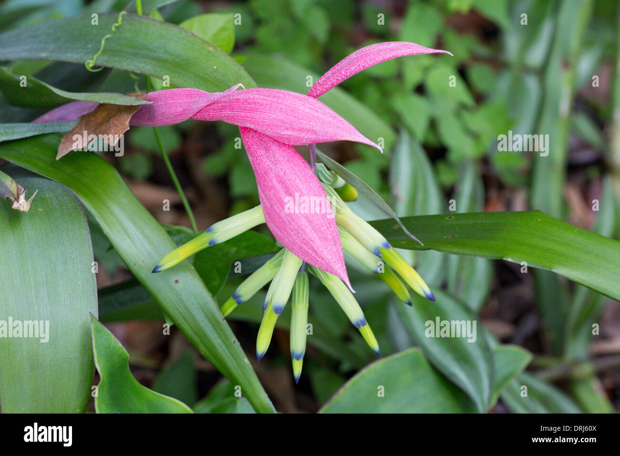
Which object is bigger overall: the pale green flower tube @ column 298, row 322 or the curved pink bract tip @ column 282, row 117?
the curved pink bract tip
is the curved pink bract tip @ column 282, row 117 over 3.3 centimetres wide
Answer yes or no.
no
If you measured the dry leaf fragment @ column 99, row 126 with a tape, what would you get along its longest side?
4.1 centimetres
How wide is the pale green flower tube @ column 298, row 322 where the fingers would close on it?
0.6 centimetres
I'd like to know the width of the dry leaf fragment @ column 99, row 126.
1.6 centimetres
Which has the larger depth value, the curved pink bract tip @ column 282, row 117 or the dry leaf fragment @ column 99, row 126?
the dry leaf fragment
Guess how far the pale green flower tube @ column 298, row 322 is from the lens.
23.5 centimetres
